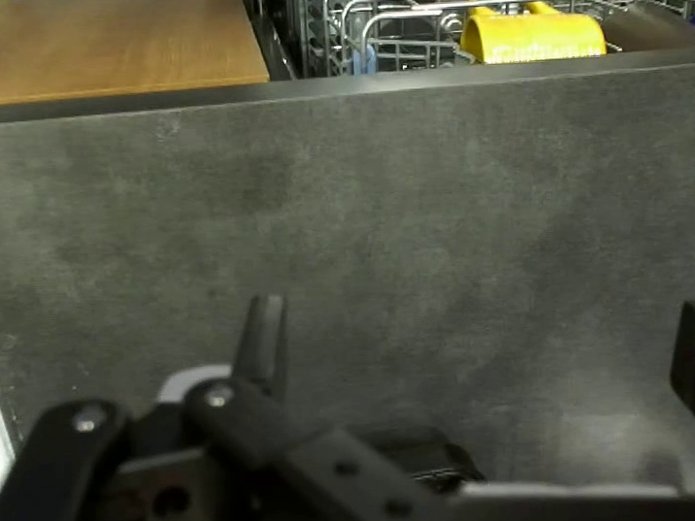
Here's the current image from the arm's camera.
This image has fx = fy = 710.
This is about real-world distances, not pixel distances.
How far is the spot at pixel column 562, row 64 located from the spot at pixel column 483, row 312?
~6.1 in
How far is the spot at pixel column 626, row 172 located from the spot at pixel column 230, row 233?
~9.1 in
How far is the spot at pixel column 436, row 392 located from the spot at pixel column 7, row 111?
~11.8 in
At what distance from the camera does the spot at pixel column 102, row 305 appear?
~15.5 in
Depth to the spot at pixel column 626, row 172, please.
~16.3 in
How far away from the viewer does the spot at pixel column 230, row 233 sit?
~15.2 in
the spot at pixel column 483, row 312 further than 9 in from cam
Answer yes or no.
yes
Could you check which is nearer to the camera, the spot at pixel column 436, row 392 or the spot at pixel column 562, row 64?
the spot at pixel column 562, row 64
